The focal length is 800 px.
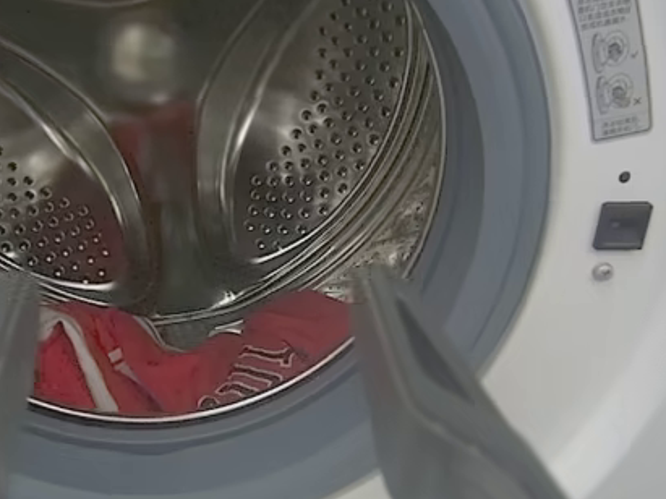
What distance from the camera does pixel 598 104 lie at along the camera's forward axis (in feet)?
1.147

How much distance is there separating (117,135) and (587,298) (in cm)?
46.4

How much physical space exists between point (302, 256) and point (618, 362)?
428 mm

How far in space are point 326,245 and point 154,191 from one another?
0.176 metres

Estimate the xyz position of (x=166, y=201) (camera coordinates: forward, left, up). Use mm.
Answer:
(746, 160, 45)

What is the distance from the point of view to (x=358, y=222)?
0.782m

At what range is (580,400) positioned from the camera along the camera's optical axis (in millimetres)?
411

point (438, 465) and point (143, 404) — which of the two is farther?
point (143, 404)

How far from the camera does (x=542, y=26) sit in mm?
331

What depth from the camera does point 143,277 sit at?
0.770 meters

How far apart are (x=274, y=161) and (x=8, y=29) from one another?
26.6cm

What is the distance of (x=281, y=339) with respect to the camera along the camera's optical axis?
0.605 m

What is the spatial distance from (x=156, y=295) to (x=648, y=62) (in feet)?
1.781

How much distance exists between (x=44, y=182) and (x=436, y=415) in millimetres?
695

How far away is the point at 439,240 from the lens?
0.400m

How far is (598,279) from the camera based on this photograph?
1.264ft

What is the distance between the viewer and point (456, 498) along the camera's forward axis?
76 millimetres

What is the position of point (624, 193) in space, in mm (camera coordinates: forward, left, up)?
(370, -125, 24)

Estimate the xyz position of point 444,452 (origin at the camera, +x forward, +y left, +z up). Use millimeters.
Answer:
(80, -10, -20)
